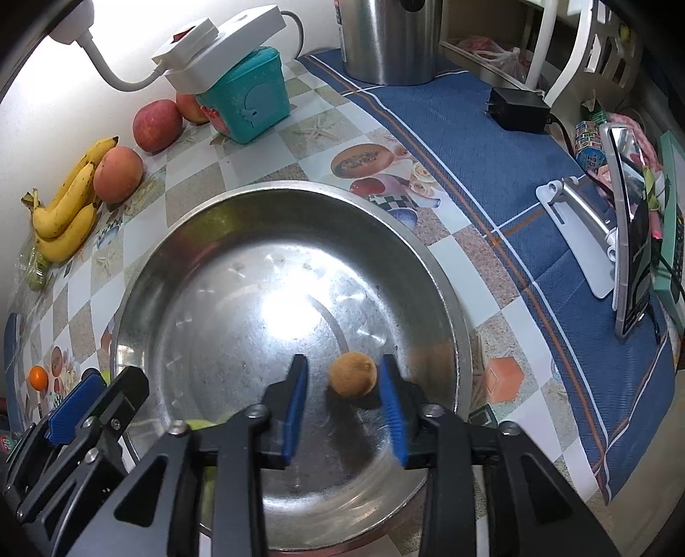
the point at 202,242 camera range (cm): 17.0
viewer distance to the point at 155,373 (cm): 15.6
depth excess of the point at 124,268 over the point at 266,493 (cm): 6.6
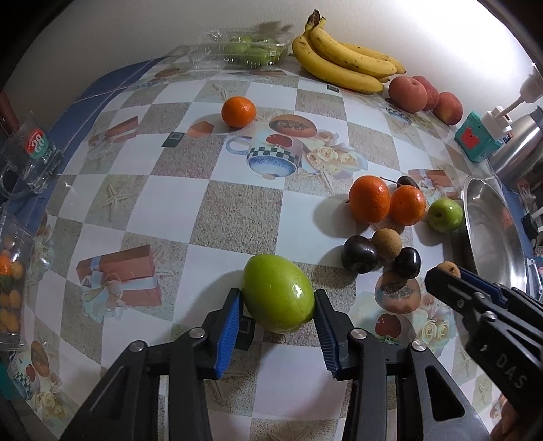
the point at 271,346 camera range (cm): 13.0
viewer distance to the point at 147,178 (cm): 17.1
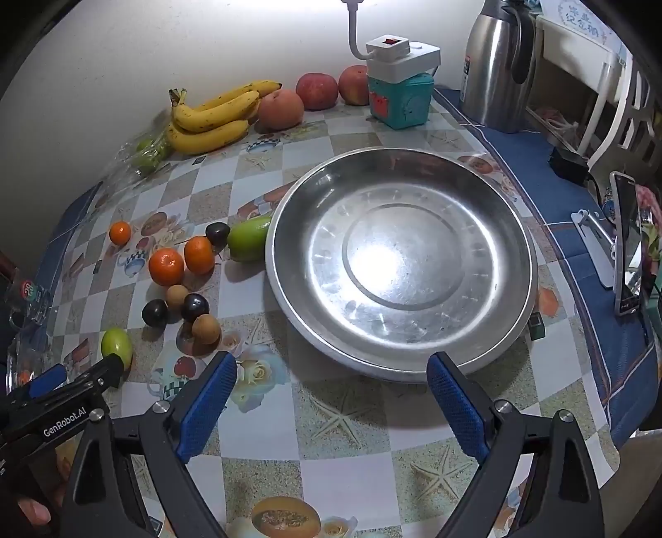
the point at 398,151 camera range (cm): 24.0
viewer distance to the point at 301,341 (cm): 19.6
